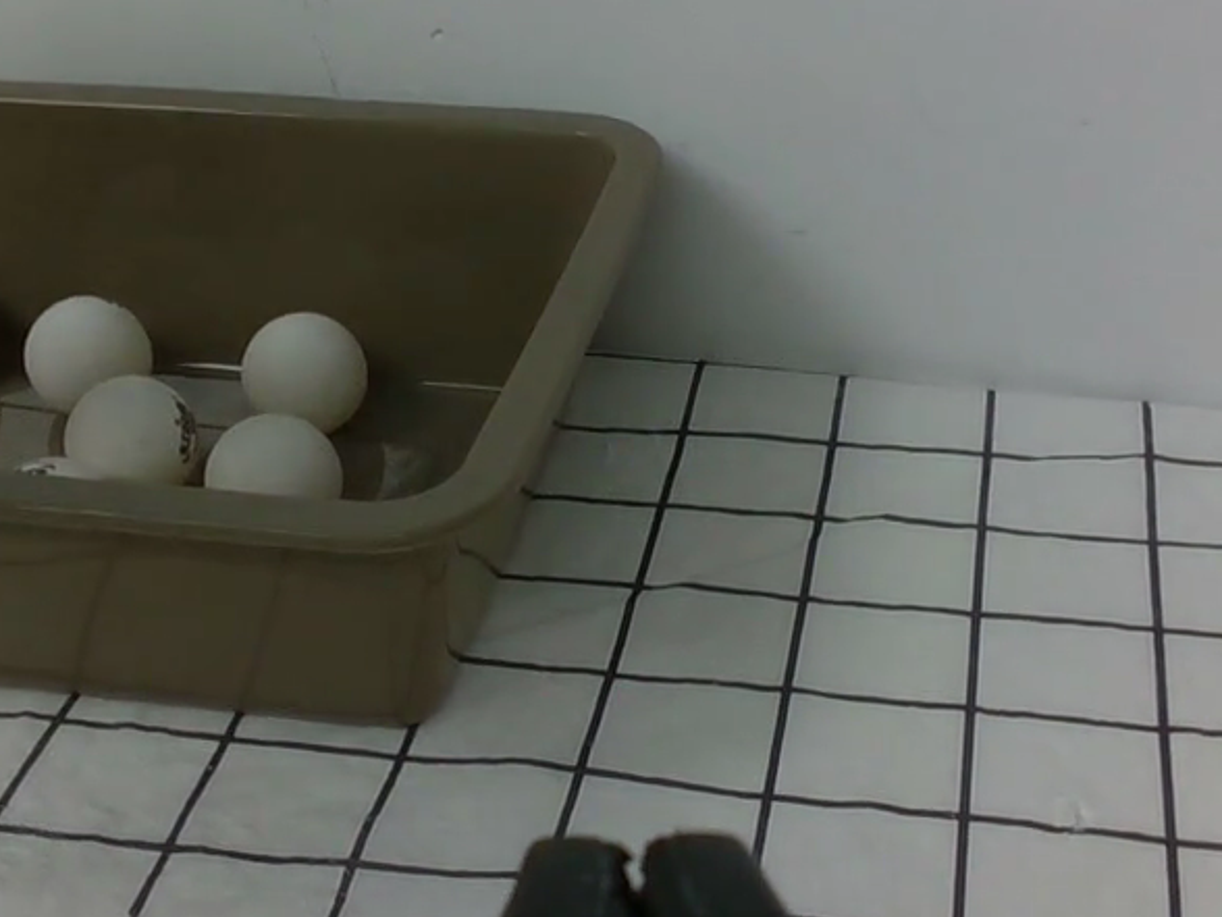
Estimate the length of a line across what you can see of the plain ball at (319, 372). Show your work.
Actual size ≈ 3.9 cm
Opposite edges: (248, 349), (366, 388)
Size in the image = √((366 − 248)² + (388 − 349)²) = 124 px
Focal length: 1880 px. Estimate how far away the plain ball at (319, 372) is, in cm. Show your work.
Distance = focal length × actual size / size in the image = 1880 × 3.9 / 124 = 59.1 cm
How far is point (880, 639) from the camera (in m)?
0.521
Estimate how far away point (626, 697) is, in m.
0.506
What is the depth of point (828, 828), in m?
0.462
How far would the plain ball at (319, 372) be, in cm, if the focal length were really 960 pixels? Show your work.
Distance = focal length × actual size / size in the image = 960 × 3.9 / 124 = 30.2 cm
